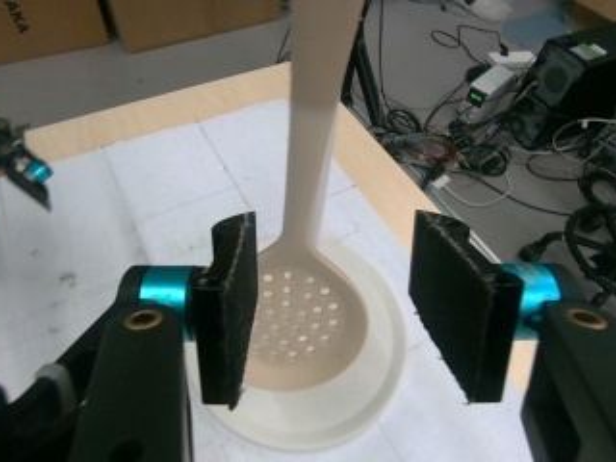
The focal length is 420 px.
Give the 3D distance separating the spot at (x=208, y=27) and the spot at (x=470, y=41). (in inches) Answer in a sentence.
Going straight from the spot at (x=208, y=27) to the spot at (x=470, y=41) covers 48.6 inches.
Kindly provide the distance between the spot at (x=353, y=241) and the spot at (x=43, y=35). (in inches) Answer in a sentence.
Measured point to point, the spot at (x=353, y=241) and the spot at (x=43, y=35) are 69.5 inches apart.
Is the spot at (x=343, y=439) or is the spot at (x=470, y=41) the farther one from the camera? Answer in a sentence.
Checking the spot at (x=343, y=439) against the spot at (x=470, y=41), the farther from the camera turns out to be the spot at (x=470, y=41).
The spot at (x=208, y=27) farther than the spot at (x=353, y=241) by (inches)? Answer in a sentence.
Along the optical axis, the spot at (x=208, y=27) is offset behind the spot at (x=353, y=241) by 54.0 inches.
